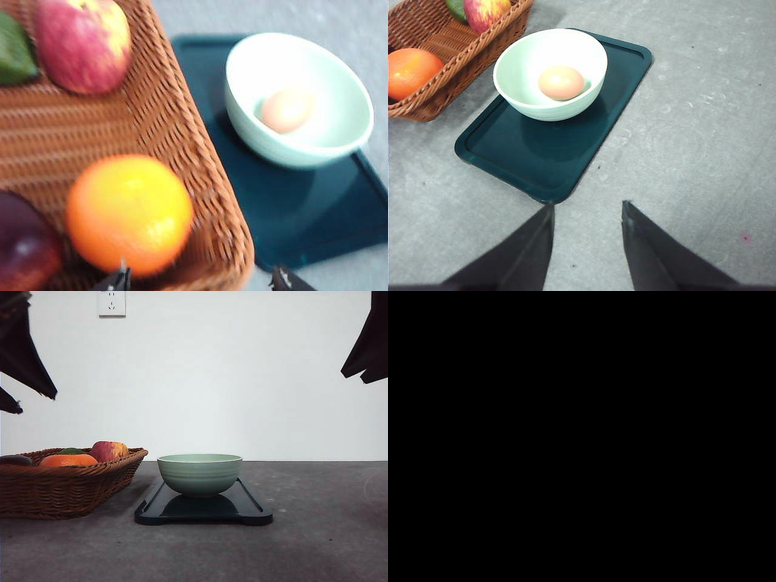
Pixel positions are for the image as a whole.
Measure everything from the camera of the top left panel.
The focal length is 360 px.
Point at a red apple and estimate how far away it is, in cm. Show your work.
Position in the image: (83, 43)
Edges: (36, 47), (130, 47)
Size in pixels = 130 - 36 = 94 px
Physical size ~ 7.0 cm
Distance from the camera = focal length * physical size / size in pixels = 360 * 7.0 / 94 = 26.8 cm
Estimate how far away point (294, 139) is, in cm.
36.2
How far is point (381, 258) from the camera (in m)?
0.324
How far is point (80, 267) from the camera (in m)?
0.239
